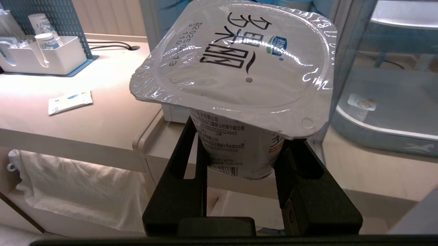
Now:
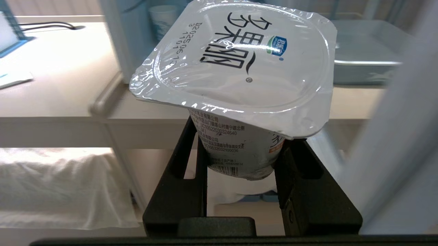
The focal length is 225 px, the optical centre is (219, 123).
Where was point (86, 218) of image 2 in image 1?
[119, 219]
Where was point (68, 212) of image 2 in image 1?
[105, 211]
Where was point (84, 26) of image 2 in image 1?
[139, 47]
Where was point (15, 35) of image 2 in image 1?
[85, 53]
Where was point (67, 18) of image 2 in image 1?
[127, 38]
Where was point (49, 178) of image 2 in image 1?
[95, 180]
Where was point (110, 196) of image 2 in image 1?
[141, 206]
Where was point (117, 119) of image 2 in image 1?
[154, 156]
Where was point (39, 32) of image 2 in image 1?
[103, 51]
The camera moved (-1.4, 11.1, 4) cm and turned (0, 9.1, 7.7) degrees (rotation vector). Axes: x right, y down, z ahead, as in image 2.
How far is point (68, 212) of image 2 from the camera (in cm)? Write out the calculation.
Same point in image 1: (105, 211)
Lens distortion: small
Corrected for the turn = (105, 211) rotated by (0, -9.1, -7.7) degrees = (71, 238)
Parallax in y = 238 - 212 = 26 px
Pixels from centre = 238 - 123 = 115 px
Depth = (focal length * move down - pixels from centre * move ahead) / parallax = (225 * 11.1 - 115 * 4) / 26 = (2497.5 - 460) / 26 = 2037.5 / 26 = 78.4 cm
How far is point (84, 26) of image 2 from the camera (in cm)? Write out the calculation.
Same point in image 1: (139, 47)
Lens distortion: small
Corrected for the turn = (139, 47) rotated by (0, -9.1, -7.7) degrees = (85, 56)
Parallax in y = 56 - 26 = 30 px
Pixels from centre = 56 - 123 = -67 px
Depth = (focal length * move down - pixels from centre * move ahead) / parallax = (225 * 11.1 - (-67) * 4) / 30 = (2497.5 - (-268)) / 30 = 2765.5 / 30 = 92.2 cm
